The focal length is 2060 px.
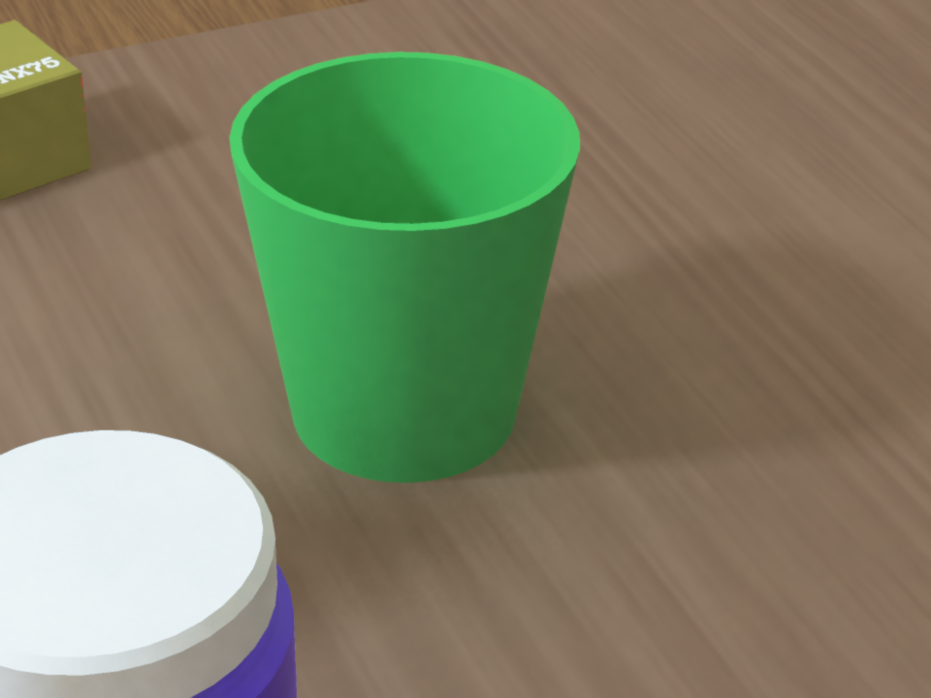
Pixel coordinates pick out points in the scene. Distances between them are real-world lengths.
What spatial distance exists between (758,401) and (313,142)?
143 mm

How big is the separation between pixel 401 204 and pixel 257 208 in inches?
2.99

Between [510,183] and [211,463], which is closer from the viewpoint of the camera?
[211,463]

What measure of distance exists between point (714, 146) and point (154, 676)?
401 millimetres

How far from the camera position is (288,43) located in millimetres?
742

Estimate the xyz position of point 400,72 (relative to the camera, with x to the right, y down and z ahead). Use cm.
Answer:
(-1.8, -7.4, 55.3)

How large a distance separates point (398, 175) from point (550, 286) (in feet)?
0.248

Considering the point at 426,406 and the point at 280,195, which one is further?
the point at 426,406

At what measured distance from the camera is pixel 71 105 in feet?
2.137

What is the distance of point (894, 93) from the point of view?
0.721 meters

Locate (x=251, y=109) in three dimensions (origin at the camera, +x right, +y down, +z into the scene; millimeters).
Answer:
(-55, -61, 527)

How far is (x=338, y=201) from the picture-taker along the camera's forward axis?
56.4 cm

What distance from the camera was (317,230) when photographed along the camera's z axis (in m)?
0.489

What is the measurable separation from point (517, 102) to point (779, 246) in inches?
5.21

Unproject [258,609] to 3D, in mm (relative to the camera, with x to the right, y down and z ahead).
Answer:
(-35, 44, 345)

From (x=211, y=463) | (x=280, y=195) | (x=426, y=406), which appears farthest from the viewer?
(x=426, y=406)

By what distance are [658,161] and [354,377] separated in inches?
7.78

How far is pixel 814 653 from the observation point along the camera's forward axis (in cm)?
49.7

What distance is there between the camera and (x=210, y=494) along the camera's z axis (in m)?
0.359

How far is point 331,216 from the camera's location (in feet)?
1.597

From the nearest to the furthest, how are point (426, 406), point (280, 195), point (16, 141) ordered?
point (280, 195) → point (426, 406) → point (16, 141)

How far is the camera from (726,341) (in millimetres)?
600
